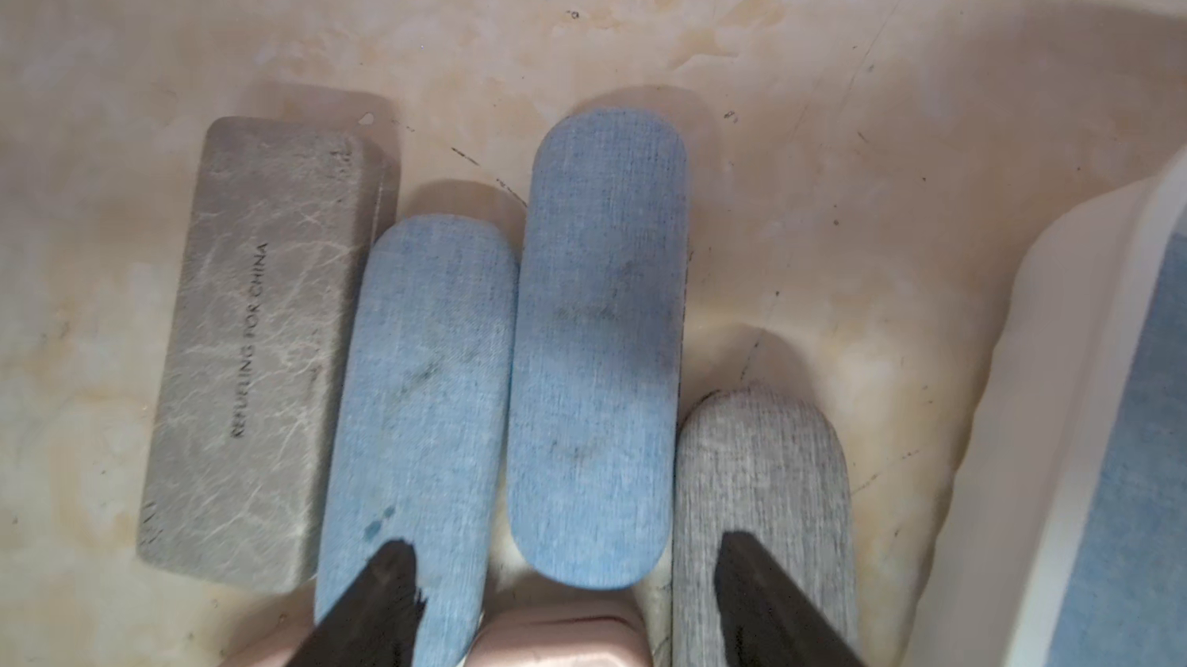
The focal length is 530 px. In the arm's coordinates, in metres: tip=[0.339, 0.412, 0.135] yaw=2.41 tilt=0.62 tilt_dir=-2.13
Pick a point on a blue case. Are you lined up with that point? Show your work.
Blue case: pixel (593, 348)
Where the gripper would land if lowered straight down: (592, 483)
Offset right in the picture ≈ 0.001 m
Offset up in the picture ≈ 0.042 m
Picture right, in the arm's axes = (cos(yaw), sin(yaw)) = (cos(2.41), sin(2.41)) = (-0.744, 0.668)
Picture up, in the arm's axes = (-sin(yaw), cos(yaw)) = (-0.668, -0.744)
Move = offset right × picture right + offset up × picture up = 0.001 × (-0.744, 0.668) + 0.042 × (-0.668, -0.744) = (-0.029, -0.031) m
Target = tip + move = (0.339, 0.412) + (-0.029, -0.031) = (0.310, 0.381) m
Length of the move = √((-0.029)² + (-0.031)²) = 0.042 m
Lined up (within 0.02 m)? 0.042 ≥ 0.02, so no
